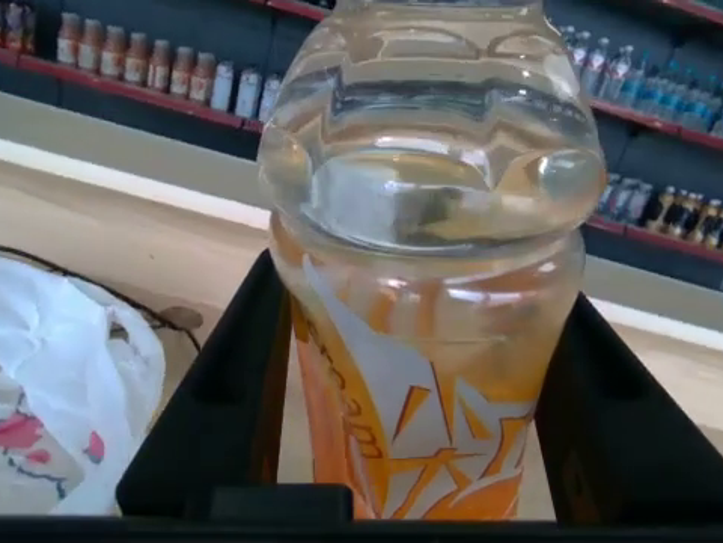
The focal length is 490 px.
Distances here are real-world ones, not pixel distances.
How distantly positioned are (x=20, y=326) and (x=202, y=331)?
17.9cm

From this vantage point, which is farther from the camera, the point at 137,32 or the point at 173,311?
the point at 137,32

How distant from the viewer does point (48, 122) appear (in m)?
0.470

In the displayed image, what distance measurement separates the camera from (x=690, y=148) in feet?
6.241

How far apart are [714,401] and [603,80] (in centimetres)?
146.0

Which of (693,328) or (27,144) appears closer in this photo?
(27,144)

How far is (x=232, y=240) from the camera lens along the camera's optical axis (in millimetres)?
552

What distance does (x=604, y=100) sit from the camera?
5.800 feet

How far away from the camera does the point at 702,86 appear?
1773 millimetres

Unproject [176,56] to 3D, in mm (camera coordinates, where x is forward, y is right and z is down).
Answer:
(1665, -623, -726)

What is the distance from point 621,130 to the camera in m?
1.871

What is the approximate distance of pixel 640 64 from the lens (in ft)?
5.836

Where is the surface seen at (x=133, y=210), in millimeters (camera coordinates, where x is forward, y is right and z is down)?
(540, -249, -67)

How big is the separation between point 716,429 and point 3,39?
195.6 centimetres

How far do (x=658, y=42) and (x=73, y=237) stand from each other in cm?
205.6

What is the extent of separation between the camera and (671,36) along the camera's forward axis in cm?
179.4

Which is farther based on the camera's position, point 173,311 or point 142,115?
point 142,115
